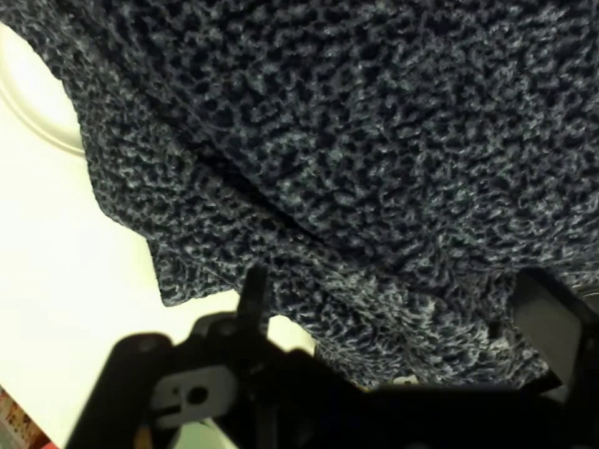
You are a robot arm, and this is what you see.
How far into the scene is the spot at pixel (73, 148), counting from the camera?
approx. 0.393 m

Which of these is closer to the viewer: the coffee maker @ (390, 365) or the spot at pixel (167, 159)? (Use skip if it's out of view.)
skip

Where in the image do you see the blanket, and how far from the camera (in metres)? (Use skip if it's out of view.)
(399, 138), 0.264 m

